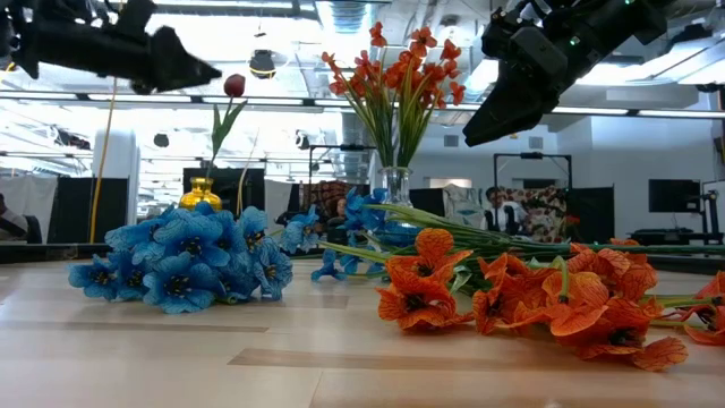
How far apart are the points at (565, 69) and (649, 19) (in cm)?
13.8
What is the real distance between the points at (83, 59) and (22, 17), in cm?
7.9
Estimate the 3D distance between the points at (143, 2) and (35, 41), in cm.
13.0
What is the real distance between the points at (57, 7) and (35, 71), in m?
0.083
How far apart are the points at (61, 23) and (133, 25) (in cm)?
7.3
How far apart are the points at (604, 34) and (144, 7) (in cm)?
54.0
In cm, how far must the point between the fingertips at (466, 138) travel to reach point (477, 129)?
3.5
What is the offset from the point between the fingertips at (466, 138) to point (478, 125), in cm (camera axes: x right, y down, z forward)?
0.3, -0.8, -3.6
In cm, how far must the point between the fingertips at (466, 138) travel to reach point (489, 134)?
3.9
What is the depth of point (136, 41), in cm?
47.8
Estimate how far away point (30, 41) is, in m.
0.414
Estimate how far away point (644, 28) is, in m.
0.377
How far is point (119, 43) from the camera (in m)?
0.463
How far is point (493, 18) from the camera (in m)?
0.388
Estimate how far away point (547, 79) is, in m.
0.316
